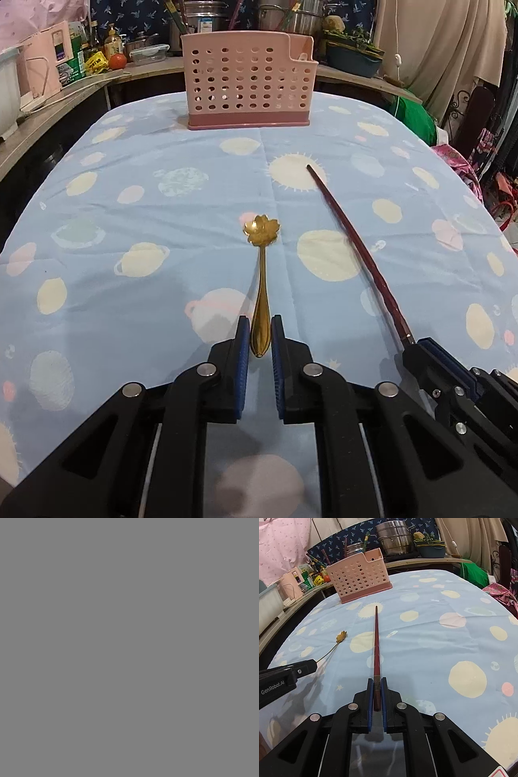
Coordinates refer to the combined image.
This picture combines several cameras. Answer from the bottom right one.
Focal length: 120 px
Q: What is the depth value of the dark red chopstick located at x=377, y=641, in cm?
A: The depth of the dark red chopstick located at x=377, y=641 is 17.9 cm.
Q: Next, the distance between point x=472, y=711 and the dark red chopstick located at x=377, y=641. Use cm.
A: The vector from point x=472, y=711 to the dark red chopstick located at x=377, y=641 has a length of 15.1 cm.
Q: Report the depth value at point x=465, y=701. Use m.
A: The depth of point x=465, y=701 is 0.096 m.
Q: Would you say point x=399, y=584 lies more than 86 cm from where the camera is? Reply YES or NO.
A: NO
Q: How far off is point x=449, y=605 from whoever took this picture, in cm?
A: The distance between the lens and point x=449, y=605 is 21.4 cm.
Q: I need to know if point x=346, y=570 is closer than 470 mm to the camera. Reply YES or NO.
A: YES
